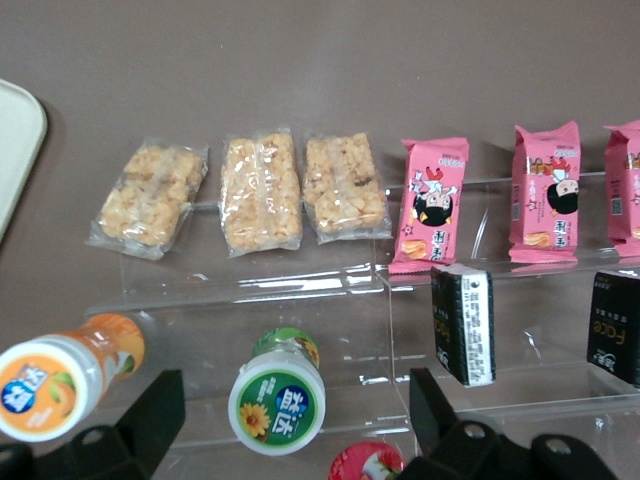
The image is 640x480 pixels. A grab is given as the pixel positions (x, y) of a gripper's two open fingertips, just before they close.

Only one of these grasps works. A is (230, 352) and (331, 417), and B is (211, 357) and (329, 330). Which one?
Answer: A

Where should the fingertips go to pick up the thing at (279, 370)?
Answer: [[220, 377], [340, 396]]

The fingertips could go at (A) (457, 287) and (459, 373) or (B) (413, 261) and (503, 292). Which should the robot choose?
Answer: B

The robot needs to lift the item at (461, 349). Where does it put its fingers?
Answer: [[412, 329], [502, 302]]

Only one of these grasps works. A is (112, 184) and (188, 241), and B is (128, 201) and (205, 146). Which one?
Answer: A

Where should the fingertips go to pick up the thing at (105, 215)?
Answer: [[108, 188], [201, 218]]

